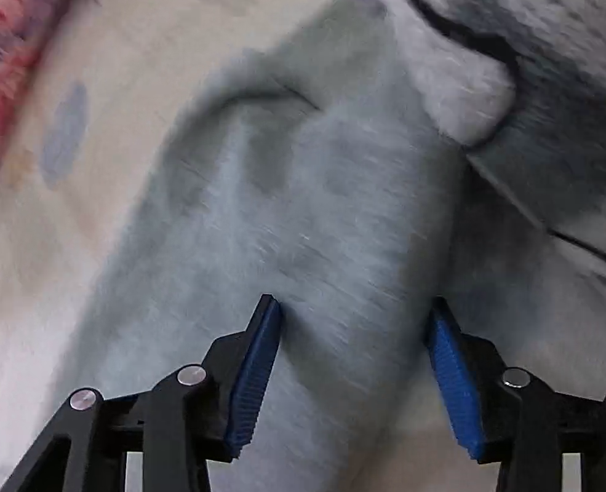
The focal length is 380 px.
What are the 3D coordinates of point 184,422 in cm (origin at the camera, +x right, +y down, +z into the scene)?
(-2.5, 3.6, 7.0)

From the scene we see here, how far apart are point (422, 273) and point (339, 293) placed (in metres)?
0.029

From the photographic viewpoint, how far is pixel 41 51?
0.839 ft

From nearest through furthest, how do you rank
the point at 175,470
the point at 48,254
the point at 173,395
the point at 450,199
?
1. the point at 175,470
2. the point at 173,395
3. the point at 450,199
4. the point at 48,254

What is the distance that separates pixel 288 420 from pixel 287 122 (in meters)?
0.122

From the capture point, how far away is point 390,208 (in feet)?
0.392

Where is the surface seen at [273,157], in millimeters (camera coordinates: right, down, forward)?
(-12, -35, 150)

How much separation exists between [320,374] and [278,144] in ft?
0.300

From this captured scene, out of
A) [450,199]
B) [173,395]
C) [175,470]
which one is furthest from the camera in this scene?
[450,199]

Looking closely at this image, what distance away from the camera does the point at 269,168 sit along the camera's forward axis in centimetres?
15.0

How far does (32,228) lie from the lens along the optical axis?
264 mm

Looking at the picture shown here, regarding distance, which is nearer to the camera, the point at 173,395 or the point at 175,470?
the point at 175,470

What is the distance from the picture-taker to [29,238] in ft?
0.867

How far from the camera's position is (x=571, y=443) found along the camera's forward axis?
6.0 centimetres

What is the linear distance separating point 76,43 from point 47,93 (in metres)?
0.053

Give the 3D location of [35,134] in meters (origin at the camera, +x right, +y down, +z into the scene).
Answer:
(-0.251, -0.093, 0.275)

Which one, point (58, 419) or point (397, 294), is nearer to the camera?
point (58, 419)

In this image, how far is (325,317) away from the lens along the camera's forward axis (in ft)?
0.422

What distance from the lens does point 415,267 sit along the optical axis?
11.8cm

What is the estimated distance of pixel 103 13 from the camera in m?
0.259

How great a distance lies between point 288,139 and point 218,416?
11.1cm

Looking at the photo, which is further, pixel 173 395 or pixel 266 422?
pixel 266 422
